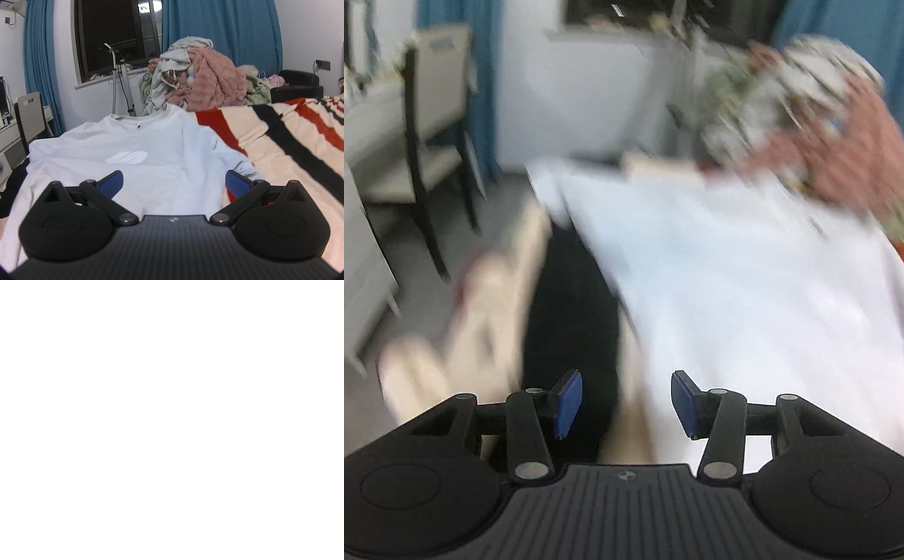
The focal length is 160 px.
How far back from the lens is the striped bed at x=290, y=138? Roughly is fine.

37 cm

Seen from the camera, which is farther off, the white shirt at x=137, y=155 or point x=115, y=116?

Point x=115, y=116

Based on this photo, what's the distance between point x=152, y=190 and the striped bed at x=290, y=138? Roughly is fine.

39 cm

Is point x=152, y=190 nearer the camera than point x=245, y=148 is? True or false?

True

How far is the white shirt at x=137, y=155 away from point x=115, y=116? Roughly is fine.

23 cm

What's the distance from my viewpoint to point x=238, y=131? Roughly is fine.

42 cm

